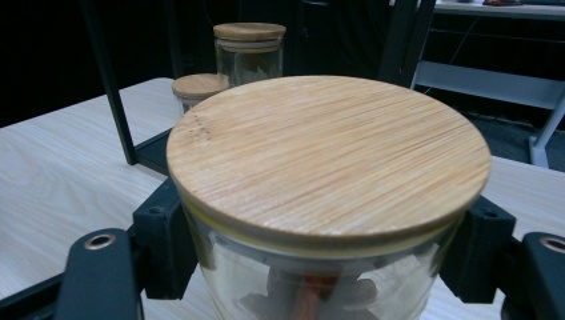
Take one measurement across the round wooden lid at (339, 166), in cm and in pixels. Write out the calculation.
Real span ≈ 6.8 cm
Endpoints: (169, 166), (489, 166)
Span in the image = 489 − 169 = 320 px
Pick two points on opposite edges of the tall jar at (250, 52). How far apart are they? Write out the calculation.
Real span ≈ 6.3 cm
Endpoints: (217, 56), (283, 50)
Span in the image = √((283 − 217)² + (56 − 50)²) = 66 px
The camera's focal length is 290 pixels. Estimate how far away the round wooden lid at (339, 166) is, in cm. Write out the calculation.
Depth = focal length × real span / span in the image = 290 × 6.8 / 320 = 6.2 cm
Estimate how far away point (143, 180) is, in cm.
34.9
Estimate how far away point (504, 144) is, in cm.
169.9
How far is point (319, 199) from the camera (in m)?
0.053
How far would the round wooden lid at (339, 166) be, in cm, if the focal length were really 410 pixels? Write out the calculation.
Depth = focal length × real span / span in the image = 410 × 6.8 / 320 = 8.7 cm
